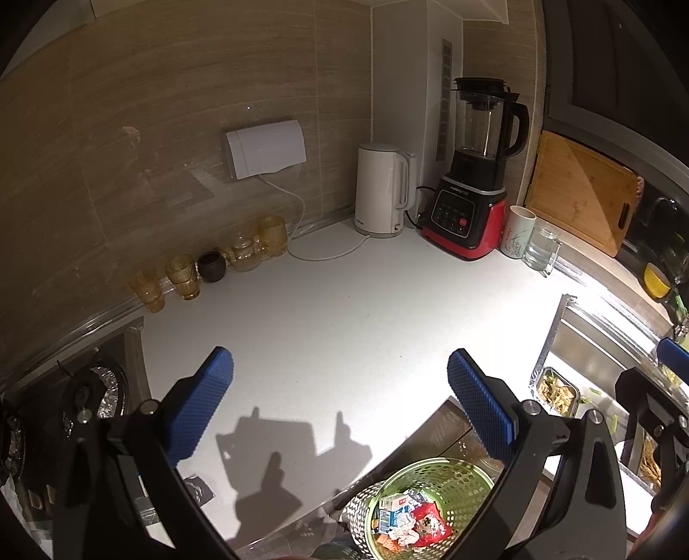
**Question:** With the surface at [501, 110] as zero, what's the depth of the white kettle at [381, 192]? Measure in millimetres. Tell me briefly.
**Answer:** By about 224 mm.

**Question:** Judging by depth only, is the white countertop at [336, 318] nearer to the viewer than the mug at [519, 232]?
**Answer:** Yes

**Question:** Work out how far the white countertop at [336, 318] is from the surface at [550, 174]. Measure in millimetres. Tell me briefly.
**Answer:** Roughly 821 mm.

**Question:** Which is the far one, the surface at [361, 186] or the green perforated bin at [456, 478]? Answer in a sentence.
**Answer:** The surface at [361, 186] is further away.

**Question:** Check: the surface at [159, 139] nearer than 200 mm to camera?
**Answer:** No

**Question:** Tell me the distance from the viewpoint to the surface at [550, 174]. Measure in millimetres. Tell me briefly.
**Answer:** Roughly 611 mm.

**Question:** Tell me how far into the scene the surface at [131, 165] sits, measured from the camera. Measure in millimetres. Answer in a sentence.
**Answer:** The camera is 379 mm from the surface at [131, 165].

